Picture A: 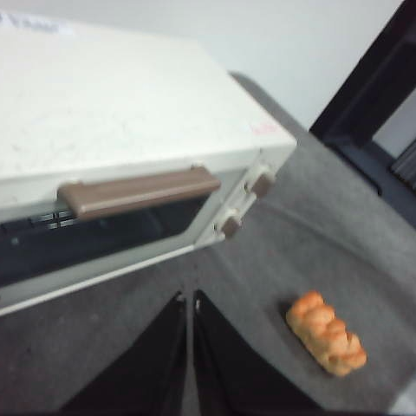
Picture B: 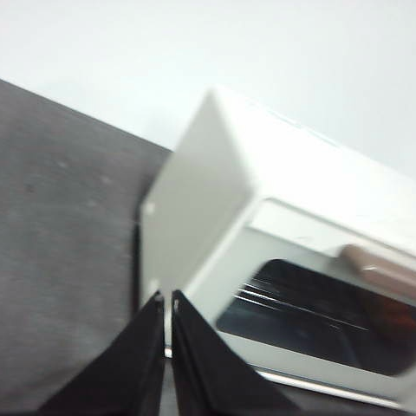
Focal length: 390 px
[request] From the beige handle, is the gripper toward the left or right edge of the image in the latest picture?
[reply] Left.
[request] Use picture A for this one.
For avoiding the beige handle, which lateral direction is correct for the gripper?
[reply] Right.
